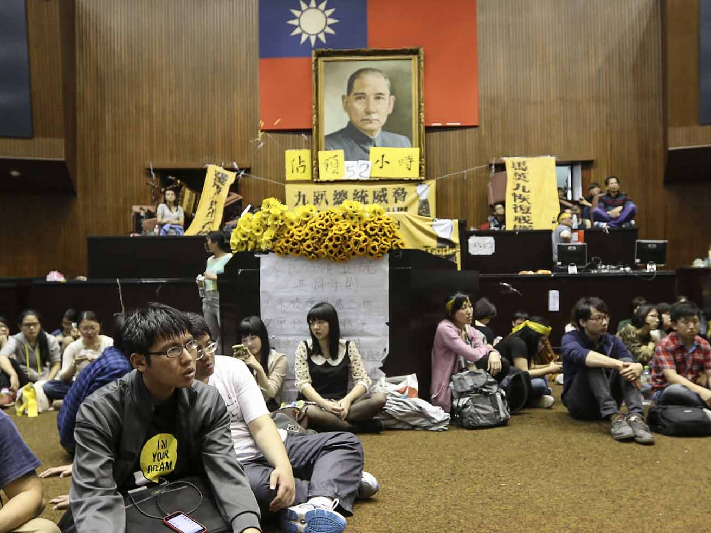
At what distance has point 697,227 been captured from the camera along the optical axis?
11.1m

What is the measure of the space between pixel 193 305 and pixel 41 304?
184cm

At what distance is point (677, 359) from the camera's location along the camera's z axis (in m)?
4.60

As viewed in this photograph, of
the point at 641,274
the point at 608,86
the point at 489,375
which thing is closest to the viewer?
the point at 489,375

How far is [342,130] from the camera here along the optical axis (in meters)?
12.0

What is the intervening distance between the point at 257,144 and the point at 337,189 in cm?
289

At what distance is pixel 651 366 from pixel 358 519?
2.92 m

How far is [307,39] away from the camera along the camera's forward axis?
12094 mm

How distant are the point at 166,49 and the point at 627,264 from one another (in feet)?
27.4

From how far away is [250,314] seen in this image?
507 cm

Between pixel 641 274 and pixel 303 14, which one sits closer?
pixel 641 274

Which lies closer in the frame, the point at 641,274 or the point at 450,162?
the point at 641,274

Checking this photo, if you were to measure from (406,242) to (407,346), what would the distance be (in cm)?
338

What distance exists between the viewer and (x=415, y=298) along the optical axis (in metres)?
5.06

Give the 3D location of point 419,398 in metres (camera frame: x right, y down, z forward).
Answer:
(0.47, 0.96, 4.93)

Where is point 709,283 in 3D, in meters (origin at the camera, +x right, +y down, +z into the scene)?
(4.19, 0.20, 8.02)

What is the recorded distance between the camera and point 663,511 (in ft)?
9.25

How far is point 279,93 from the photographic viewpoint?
12.1m

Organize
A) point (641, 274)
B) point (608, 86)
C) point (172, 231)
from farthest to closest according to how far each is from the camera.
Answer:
point (608, 86)
point (172, 231)
point (641, 274)

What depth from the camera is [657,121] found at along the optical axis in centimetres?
1121

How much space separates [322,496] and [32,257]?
10293 mm

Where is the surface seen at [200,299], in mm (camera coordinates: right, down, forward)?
(-1678, 372, 7583)
